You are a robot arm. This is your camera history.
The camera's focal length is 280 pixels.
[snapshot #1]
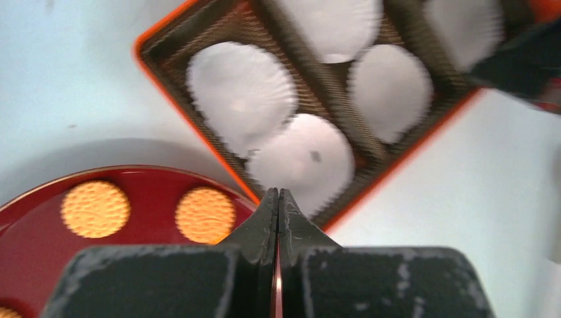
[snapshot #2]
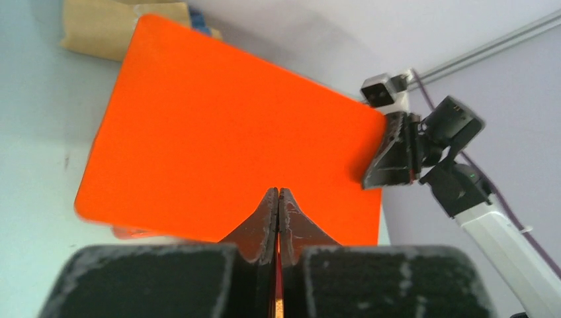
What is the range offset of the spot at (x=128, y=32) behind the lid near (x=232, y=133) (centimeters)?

11.9 centimetres farther.

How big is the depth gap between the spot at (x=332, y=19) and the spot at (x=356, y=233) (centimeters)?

Depth difference is 20.4 centimetres.

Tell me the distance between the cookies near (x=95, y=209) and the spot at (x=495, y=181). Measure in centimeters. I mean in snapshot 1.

Close to 41.7 centimetres.

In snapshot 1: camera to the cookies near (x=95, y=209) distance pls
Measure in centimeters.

I'd say 23.4 centimetres.

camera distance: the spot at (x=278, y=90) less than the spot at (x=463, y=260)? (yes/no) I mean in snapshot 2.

No.

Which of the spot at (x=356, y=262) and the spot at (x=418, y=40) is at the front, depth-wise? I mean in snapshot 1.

The spot at (x=356, y=262) is nearer the lens.

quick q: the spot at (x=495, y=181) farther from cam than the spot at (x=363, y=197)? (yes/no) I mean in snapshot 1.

Yes.

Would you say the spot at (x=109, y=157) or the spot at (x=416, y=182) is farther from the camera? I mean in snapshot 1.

Farther: the spot at (x=416, y=182)

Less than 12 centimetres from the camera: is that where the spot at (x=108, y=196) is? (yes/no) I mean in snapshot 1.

No.

